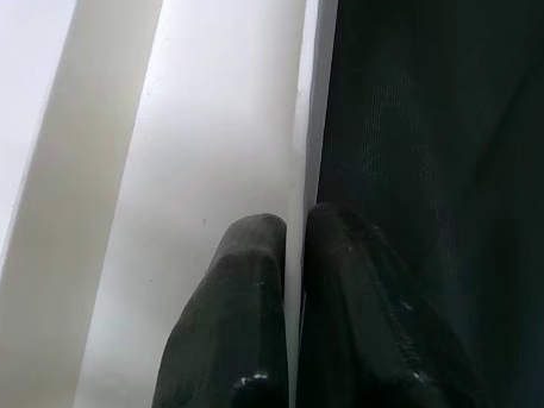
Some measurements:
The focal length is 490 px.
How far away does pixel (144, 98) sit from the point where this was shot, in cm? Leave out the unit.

17

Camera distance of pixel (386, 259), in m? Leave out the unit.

0.07

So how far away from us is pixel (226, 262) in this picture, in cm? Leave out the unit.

7

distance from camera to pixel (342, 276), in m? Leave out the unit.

0.07

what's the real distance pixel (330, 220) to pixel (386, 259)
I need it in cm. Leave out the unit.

1

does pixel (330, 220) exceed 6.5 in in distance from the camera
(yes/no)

No

